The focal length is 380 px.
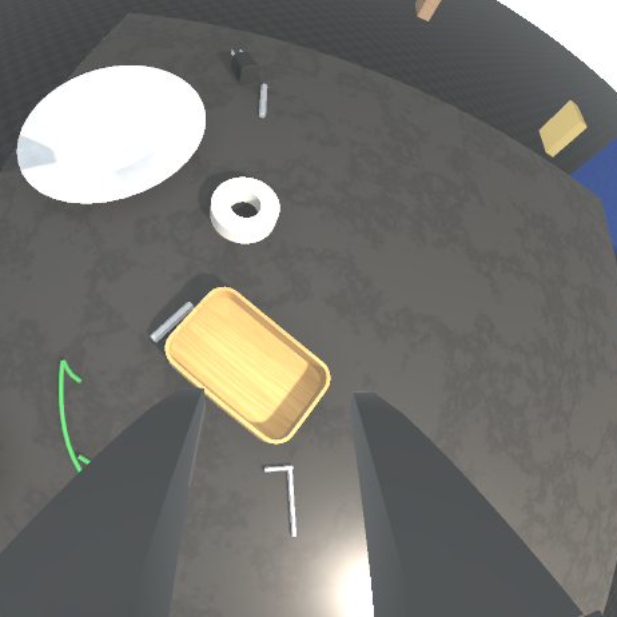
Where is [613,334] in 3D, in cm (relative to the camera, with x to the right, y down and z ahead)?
(55.2, 4.7, 53.3)

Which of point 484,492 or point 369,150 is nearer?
point 484,492

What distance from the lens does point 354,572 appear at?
12.17 inches

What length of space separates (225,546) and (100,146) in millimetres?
442

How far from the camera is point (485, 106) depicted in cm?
180.2

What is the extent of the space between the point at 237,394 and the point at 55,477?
0.618 feet

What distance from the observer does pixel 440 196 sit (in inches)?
19.15

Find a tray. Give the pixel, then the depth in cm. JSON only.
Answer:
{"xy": [247, 365], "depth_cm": 34.3}

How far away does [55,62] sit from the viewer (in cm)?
113.9

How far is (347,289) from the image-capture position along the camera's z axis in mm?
400

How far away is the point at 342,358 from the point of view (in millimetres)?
374

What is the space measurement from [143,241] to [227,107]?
0.718 ft

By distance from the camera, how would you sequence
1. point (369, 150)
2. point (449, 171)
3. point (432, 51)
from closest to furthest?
point (369, 150), point (449, 171), point (432, 51)

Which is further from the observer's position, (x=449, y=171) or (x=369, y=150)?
(x=449, y=171)

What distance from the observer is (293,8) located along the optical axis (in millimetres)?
1642

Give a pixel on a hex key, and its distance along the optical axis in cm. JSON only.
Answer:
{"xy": [290, 493], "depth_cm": 31.6}

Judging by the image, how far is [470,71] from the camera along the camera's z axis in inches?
75.39

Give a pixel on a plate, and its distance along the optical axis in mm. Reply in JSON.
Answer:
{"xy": [110, 134], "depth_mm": 375}

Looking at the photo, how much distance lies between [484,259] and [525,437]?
239 mm

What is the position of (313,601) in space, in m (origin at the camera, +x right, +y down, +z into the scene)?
(0.009, 0.280, 0.289)
